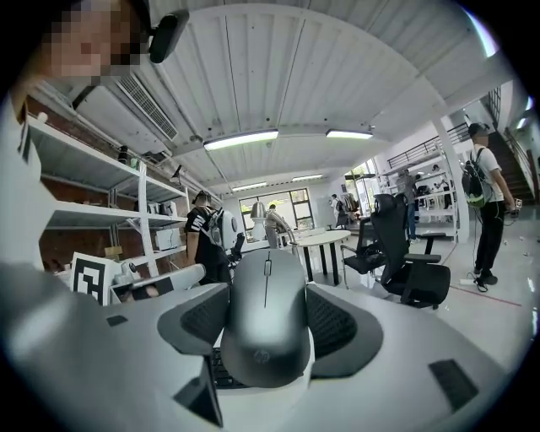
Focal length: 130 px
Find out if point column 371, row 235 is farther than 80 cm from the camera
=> Yes
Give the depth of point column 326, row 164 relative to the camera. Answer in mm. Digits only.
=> 4113
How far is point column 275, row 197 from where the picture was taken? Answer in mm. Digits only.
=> 5064
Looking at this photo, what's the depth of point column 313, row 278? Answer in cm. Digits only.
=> 201.3
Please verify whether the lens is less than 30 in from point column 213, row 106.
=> No
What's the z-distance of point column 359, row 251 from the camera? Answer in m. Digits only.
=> 1.124
